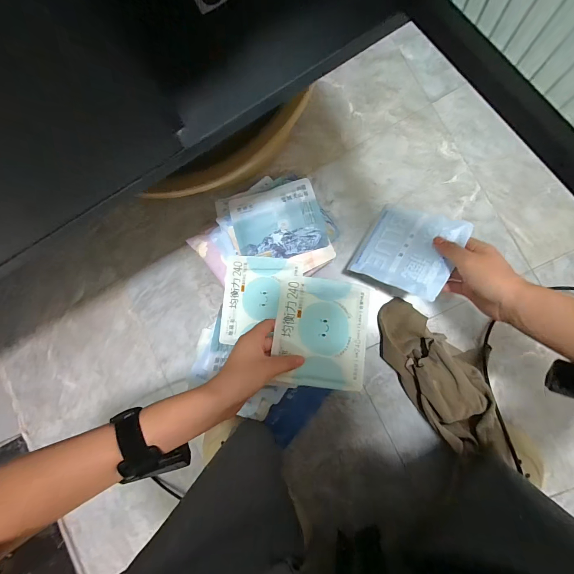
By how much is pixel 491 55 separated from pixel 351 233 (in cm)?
32.1

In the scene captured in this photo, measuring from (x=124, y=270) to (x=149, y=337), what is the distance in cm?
13.1

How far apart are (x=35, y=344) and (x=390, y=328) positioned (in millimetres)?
629

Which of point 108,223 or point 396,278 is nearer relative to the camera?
point 396,278

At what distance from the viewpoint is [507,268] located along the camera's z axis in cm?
32.7

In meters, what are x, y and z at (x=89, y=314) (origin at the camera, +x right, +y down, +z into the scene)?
(-0.360, 0.049, 0.570)

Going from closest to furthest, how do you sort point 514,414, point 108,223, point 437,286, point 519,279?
point 519,279, point 437,286, point 514,414, point 108,223

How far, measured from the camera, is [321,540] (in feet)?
1.522

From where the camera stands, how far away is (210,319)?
0.535 m

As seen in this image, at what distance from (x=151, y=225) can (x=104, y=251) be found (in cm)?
9.9

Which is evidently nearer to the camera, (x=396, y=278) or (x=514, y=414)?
(x=396, y=278)

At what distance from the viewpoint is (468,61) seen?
201 millimetres

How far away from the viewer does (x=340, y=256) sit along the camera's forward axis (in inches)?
19.95

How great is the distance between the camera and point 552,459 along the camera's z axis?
452 mm

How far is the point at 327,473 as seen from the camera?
0.492m

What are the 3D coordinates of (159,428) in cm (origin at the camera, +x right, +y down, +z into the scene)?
(-11.6, 12.9, 28.7)

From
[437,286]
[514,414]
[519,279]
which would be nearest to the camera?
[519,279]

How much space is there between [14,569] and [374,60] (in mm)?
1108

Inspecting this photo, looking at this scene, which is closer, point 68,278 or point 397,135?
point 397,135

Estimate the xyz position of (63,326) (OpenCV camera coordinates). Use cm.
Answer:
(-40.9, 7.3, 57.5)

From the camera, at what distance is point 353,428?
495 millimetres

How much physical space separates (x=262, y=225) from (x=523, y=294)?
1.084ft

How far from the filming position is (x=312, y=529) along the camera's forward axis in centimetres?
47.2
